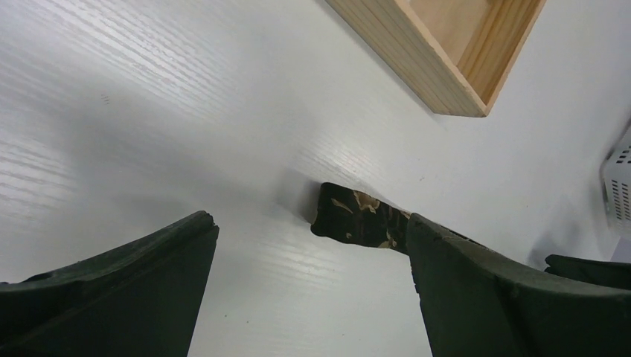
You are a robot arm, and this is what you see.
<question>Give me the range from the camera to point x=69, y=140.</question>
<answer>Looking through the camera, point x=69, y=140 is about 153 millimetres away.</answer>
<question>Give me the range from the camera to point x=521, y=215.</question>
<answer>Looking through the camera, point x=521, y=215 is about 408 millimetres away.</answer>
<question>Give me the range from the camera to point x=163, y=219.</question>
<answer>Looking through the camera, point x=163, y=219 is about 183 millimetres away.</answer>
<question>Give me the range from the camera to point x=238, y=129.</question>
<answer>Looking through the camera, point x=238, y=129 is about 194 millimetres away.</answer>
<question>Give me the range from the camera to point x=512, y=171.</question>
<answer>Looking through the camera, point x=512, y=171 is about 373 millimetres away.</answer>
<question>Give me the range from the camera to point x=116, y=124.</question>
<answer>Looking through the camera, point x=116, y=124 is about 161 millimetres away.</answer>
